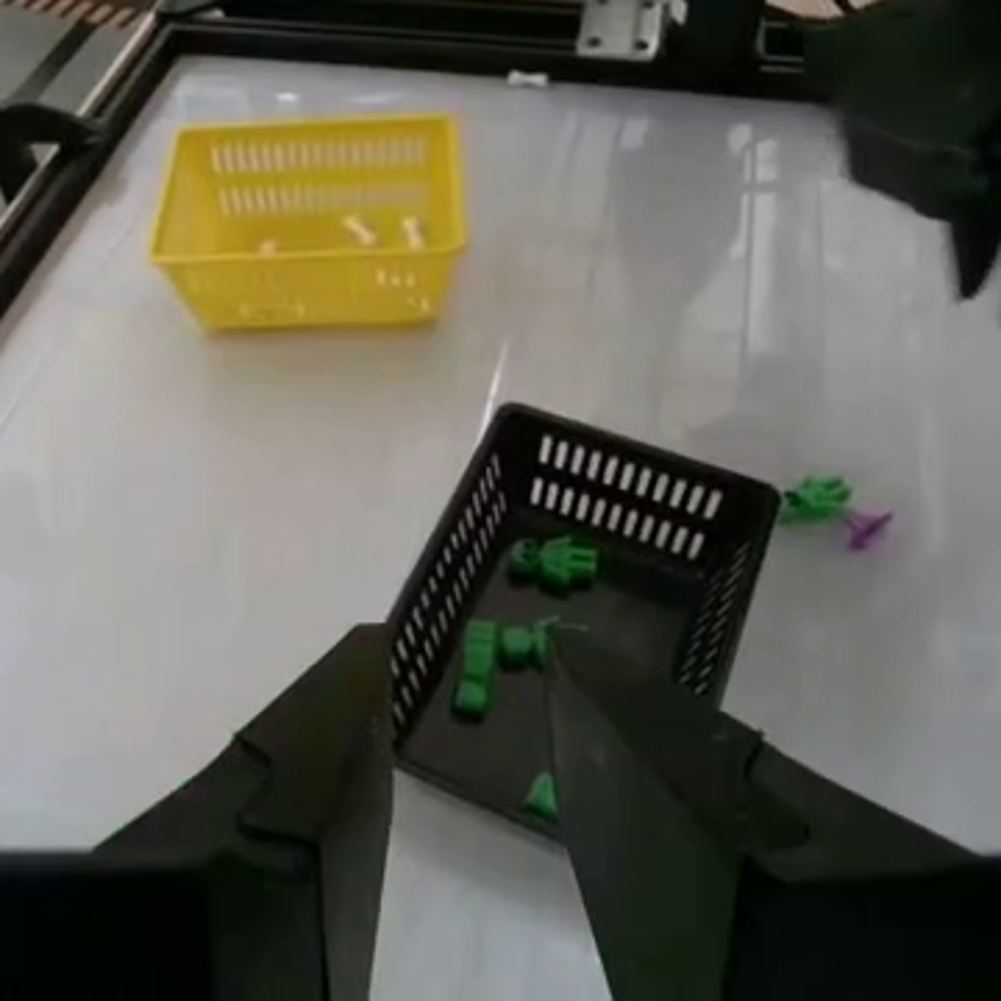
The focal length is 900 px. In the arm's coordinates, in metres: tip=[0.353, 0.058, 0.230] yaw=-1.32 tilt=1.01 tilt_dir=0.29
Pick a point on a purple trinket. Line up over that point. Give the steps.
Purple trinket: pixel (868, 529)
Spot straight below the gripper: (459, 999)
Offset right in the image ≈ 0.180 m
Offset up in the image ≈ 0.173 m
Image right, in the arm's axes = (cos(yaw), sin(yaw)) = (cos(-1.32), sin(-1.32)) = (0.248, -0.969)
Image up, in the arm's axes = (-sin(yaw), cos(yaw)) = (0.969, 0.248)
Move = offset right × image right + offset up × image up = 0.180 × (0.248, -0.969) + 0.173 × (0.969, 0.248) = (0.212, -0.132) m
New position = tip + move = (0.353, 0.058) + (0.212, -0.132) = (0.565, -0.074) m
Length of the move = √(0.212² + (-0.132)²) = 0.250 m
Lined up before moving (within 0.02 m)? 0.250 ≥ 0.02, so no
